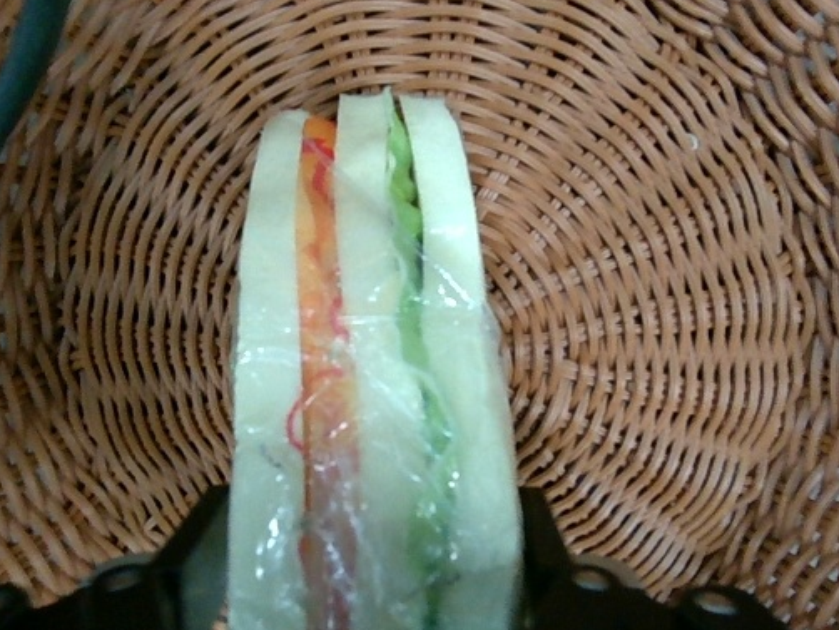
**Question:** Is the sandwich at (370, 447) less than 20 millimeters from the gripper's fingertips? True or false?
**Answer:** false

